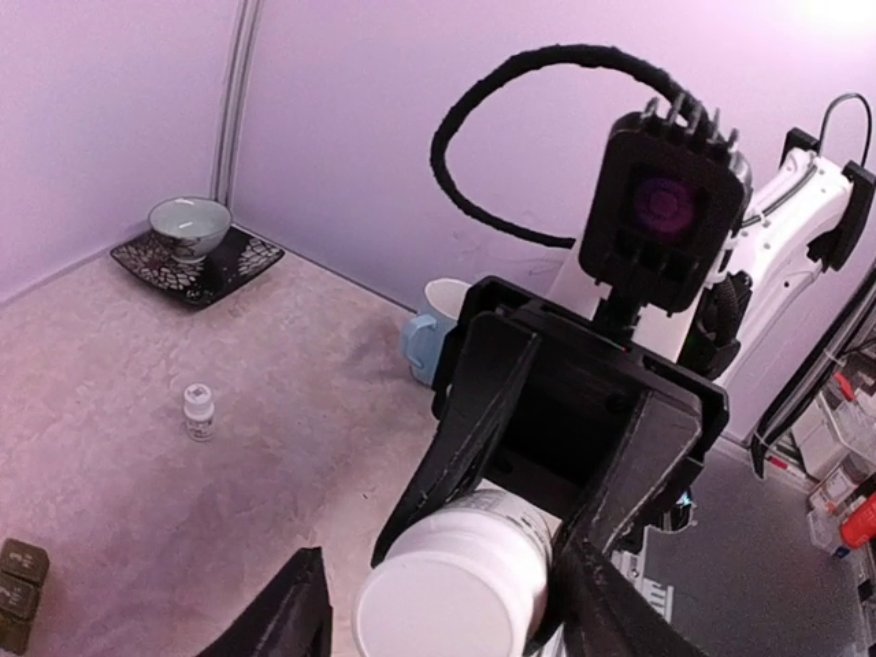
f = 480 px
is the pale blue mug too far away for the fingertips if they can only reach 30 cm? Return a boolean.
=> True
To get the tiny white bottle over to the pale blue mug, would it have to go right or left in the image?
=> Right.
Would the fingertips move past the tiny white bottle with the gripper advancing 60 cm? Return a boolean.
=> True
